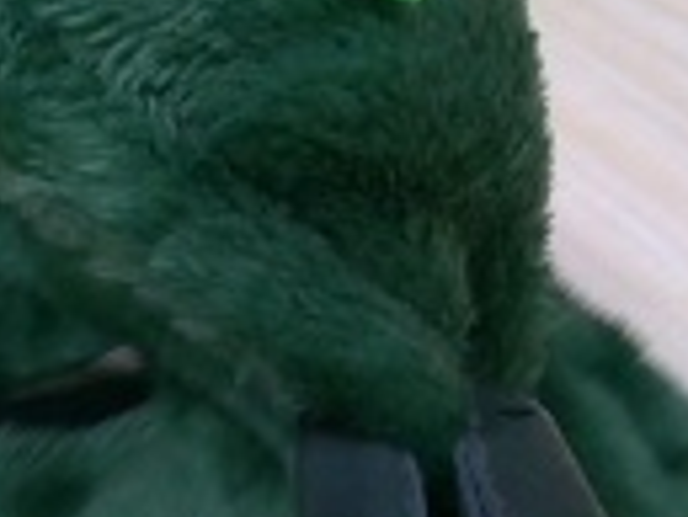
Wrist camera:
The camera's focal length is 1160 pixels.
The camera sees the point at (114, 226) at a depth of 0.084 meters.
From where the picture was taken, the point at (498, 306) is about 0.103 meters away.
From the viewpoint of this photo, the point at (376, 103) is 0.086 meters away.
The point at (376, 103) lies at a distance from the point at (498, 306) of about 0.026 meters.
